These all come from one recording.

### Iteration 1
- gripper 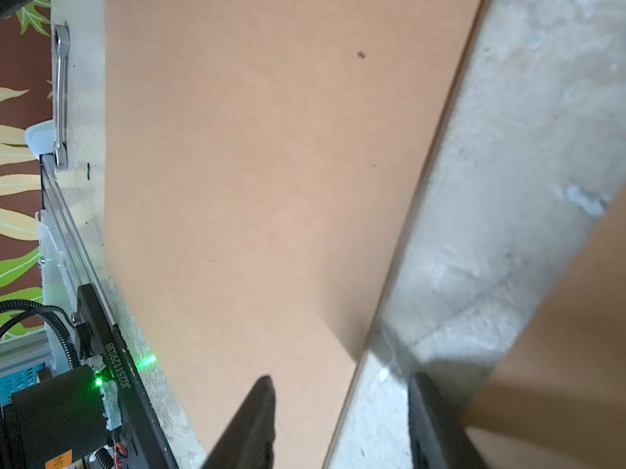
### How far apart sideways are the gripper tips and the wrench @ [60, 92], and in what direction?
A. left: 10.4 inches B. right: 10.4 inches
A

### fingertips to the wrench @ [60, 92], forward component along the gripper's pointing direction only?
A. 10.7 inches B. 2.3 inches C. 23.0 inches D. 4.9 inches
A


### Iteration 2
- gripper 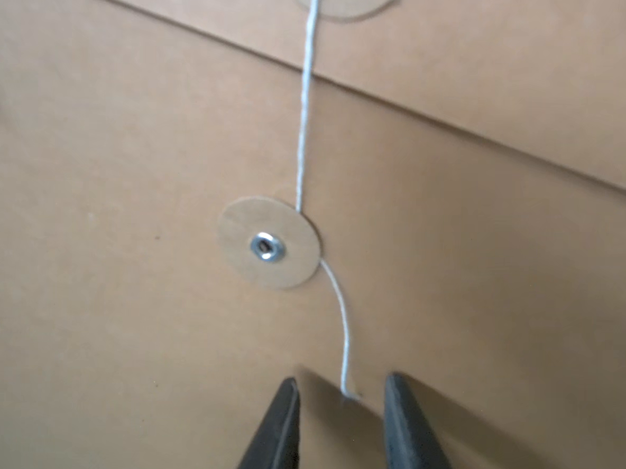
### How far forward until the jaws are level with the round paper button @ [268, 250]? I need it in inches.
0.2 inches


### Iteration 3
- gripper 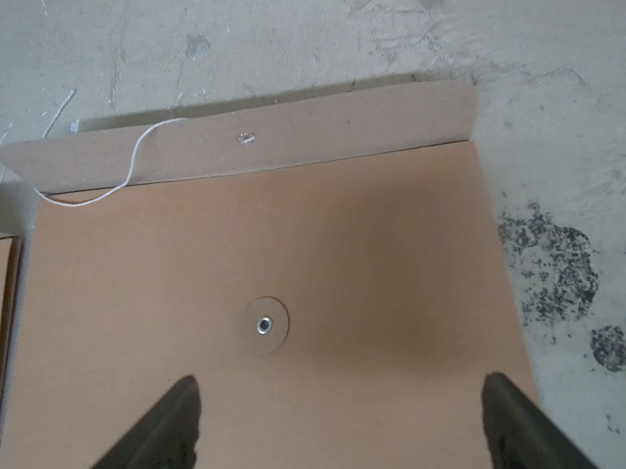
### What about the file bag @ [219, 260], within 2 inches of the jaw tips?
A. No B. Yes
A

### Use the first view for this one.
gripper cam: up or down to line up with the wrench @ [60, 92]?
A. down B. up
B

